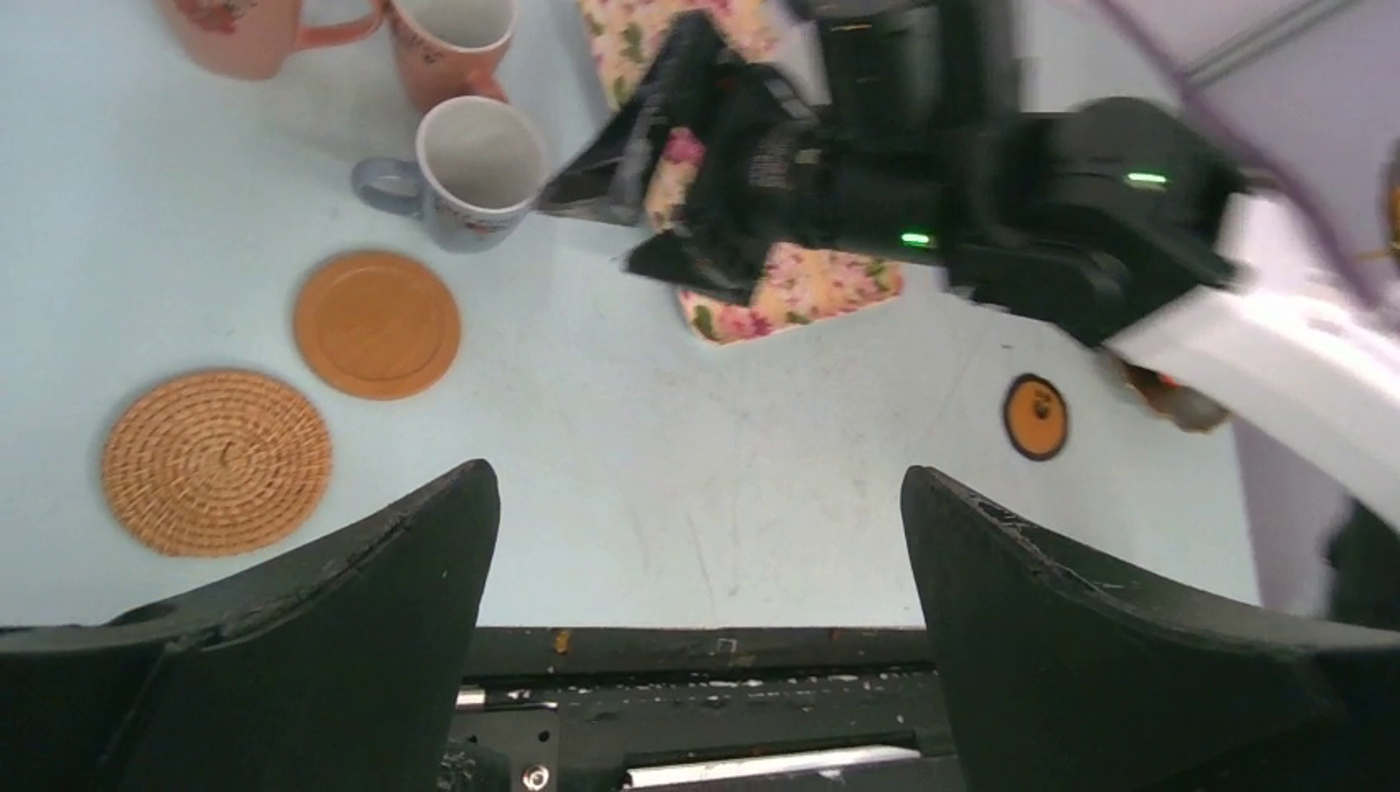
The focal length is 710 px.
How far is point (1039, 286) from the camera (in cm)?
25.5
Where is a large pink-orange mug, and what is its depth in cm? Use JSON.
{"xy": [250, 53], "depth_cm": 38.5}
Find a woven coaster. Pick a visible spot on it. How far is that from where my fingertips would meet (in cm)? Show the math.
Where the fingertips would meet: at (693, 482), depth ≈ 14.9 cm
Woven coaster: at (217, 454), depth ≈ 36.5 cm
Forward = object depth - fingertip depth = 36.5 - 14.9 = 21.6 cm
Right of the fingertips ≈ -25.1 cm
Down from the fingertips ≈ 1.2 cm
Total distance = sqrt(forward^2 + right^2 + down^2) = sqrt(21.6^2 + (-25.1)^2 + 1.2^2) = 33.1 cm
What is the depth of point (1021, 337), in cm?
67.8
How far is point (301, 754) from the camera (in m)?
0.078
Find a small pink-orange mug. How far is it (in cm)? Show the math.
Pixel: (435, 61)
Edges: (395, 56), (502, 56)
Size in pixels = 502 - 395 = 107 px
True size ≈ 6.3 cm
Distance = focal length * true size / size in pixels = 710 * 6.3 / 107 = 41.8 cm
